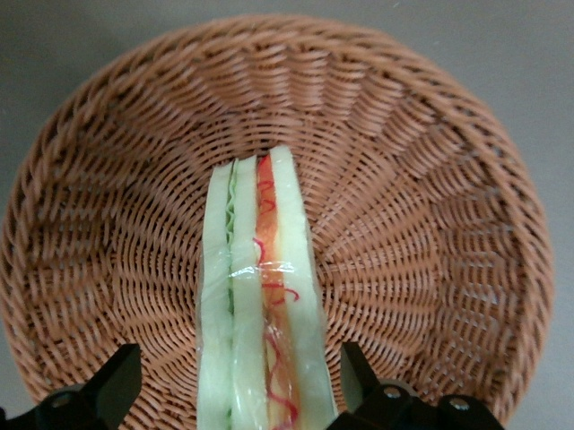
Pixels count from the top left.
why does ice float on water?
ice floats because water expands as it freezes, which makes it less dense than liquid water.

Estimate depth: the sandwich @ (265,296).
About 13.9 cm.

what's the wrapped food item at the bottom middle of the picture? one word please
sandwich

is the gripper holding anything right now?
it doesn't look like it's gripping anything, since its black fingers are open on either side of the wrapped item.

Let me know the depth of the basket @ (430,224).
About 21.5 cm.

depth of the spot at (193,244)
About 22.0 cm.

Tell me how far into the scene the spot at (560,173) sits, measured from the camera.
About 22.5 cm.

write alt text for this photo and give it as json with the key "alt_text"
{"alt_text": "a plastic-wrapped sandwich in a round woven basket, with black gripper fingers at the bottom edge"}

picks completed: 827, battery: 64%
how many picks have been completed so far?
827 picks have been completed.

